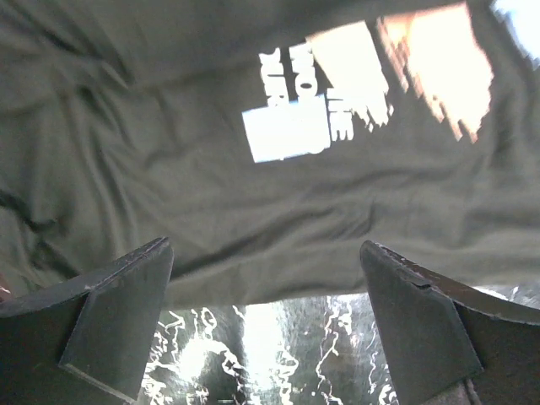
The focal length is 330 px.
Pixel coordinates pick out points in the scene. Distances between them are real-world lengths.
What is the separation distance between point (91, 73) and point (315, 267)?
200 millimetres

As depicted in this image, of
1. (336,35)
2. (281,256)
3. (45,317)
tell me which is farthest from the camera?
(281,256)

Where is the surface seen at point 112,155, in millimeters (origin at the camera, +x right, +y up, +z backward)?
(-103, 33, -213)

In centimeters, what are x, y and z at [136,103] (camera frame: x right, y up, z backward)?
(-8.1, 6.1, -19.7)

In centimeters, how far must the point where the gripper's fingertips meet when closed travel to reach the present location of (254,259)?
11.0

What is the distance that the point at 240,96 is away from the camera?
0.195m

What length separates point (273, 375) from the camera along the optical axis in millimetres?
336

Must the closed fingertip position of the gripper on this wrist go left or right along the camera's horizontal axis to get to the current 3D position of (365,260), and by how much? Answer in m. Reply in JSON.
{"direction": "right", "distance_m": 0.044}

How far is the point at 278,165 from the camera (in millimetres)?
217

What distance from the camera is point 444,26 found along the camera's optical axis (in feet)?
0.579

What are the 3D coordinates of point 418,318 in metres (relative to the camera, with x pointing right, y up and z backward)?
(0.043, -0.033, -0.094)

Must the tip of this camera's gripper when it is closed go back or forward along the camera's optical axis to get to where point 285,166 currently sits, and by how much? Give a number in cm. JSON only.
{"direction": "forward", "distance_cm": 6.8}

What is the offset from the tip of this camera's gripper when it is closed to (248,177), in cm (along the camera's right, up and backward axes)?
(-1.3, 3.8, -7.2)

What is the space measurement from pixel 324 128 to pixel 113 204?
154 mm

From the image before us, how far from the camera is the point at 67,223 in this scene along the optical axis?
23.9 centimetres

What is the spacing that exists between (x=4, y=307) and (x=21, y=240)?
221 millimetres

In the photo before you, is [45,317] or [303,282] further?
[303,282]

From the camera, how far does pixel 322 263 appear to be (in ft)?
0.841

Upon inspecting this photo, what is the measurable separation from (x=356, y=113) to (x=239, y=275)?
0.151m

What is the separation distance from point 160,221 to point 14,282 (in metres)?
0.145

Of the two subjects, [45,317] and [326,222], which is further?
[326,222]

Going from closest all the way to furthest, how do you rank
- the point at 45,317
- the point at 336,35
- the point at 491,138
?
the point at 45,317 < the point at 336,35 < the point at 491,138

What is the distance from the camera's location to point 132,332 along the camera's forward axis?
107 mm

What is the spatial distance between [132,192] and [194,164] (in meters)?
0.050

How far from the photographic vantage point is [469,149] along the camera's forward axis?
21.2 centimetres

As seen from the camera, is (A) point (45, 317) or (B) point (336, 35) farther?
(B) point (336, 35)

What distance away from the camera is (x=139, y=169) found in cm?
21.8
